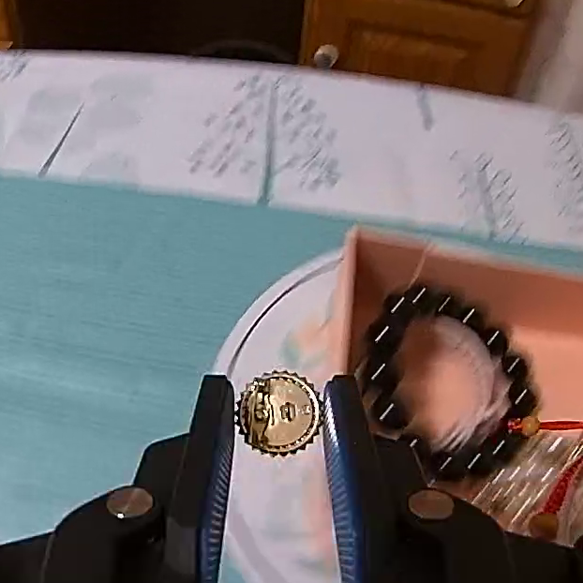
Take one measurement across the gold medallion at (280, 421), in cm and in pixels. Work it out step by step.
Real size ≈ 1.9 cm
Opposite edges: (280, 371), (280, 455)
Apparent size = 455 - 371 = 84 px
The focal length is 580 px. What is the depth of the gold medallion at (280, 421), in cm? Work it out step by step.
Depth = focal length * real size / apparent size = 580 * 1.9 / 84 = 13.1 cm
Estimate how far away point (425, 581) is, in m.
0.07
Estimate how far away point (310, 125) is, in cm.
35.2
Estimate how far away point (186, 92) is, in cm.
36.7
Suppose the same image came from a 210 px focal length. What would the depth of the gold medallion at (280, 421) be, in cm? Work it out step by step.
Depth = focal length * real size / apparent size = 210 * 1.9 / 84 = 4.8 cm
